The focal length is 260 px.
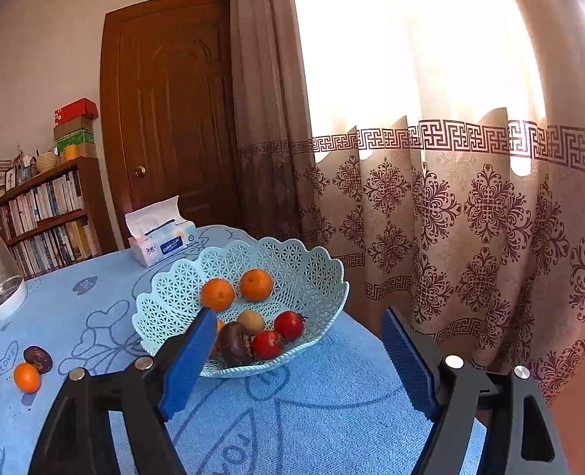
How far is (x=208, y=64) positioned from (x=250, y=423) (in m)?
1.626

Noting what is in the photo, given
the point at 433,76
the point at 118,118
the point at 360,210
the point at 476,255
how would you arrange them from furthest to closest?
the point at 118,118 > the point at 360,210 > the point at 476,255 > the point at 433,76

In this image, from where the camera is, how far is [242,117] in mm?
1087

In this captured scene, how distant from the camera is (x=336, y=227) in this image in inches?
33.28

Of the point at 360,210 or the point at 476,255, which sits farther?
the point at 360,210

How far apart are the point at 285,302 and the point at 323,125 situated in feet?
2.082

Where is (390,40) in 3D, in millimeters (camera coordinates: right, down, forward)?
(243, -498, 469)

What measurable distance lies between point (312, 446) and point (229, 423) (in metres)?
0.065

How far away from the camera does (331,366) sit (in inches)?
7.88

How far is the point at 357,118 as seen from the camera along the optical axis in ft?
1.840

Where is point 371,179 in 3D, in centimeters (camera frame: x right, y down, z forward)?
(18.7, -13.8, 57.8)

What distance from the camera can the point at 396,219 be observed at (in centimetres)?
62.2

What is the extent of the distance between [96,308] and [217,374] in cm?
29.5

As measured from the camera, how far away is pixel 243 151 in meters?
1.155

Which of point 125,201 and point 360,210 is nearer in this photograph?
point 360,210

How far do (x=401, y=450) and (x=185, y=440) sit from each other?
0.153 metres

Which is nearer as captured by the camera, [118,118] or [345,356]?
[345,356]

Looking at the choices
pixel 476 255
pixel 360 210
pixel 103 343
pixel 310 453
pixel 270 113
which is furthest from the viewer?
pixel 270 113

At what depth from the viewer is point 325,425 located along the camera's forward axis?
0.144 m

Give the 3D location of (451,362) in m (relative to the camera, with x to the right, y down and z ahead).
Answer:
(0.052, 0.041, 0.065)

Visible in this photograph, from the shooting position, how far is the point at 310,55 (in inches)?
26.84

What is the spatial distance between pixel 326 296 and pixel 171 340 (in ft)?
0.628

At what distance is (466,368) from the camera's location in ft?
0.201
